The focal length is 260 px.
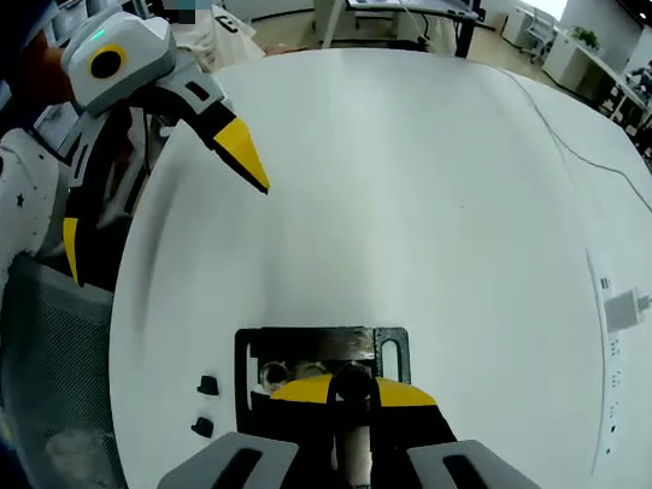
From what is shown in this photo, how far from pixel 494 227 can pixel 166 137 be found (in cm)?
88.9

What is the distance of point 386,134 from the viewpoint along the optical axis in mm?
274

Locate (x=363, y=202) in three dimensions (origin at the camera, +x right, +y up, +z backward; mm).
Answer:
(35, 39, -236)

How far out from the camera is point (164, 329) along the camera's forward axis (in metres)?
0.200

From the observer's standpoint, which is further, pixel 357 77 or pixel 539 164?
pixel 357 77

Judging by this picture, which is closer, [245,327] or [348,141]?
[245,327]

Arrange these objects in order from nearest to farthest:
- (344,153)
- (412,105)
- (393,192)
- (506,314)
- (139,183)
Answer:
(506,314)
(393,192)
(344,153)
(412,105)
(139,183)

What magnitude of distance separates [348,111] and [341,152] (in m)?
0.078

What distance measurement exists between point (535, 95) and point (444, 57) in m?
0.210

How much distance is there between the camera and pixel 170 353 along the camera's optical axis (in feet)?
0.625

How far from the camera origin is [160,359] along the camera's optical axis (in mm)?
188

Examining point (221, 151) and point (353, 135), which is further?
point (353, 135)

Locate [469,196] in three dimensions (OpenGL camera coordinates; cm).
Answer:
(14.6, 5.0, -23.0)

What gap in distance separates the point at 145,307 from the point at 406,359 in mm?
253

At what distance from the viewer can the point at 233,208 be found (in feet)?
0.812

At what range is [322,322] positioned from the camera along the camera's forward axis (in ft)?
0.636

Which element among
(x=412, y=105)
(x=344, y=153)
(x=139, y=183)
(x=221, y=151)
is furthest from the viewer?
(x=139, y=183)

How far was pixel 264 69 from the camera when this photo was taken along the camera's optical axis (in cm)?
38.0

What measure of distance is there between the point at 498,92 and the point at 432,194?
31.1cm

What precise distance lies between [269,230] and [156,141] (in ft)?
2.379

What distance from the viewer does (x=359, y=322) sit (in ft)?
0.627

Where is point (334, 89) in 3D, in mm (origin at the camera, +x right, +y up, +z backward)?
(8, 225, -323)

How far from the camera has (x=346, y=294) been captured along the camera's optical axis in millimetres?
201
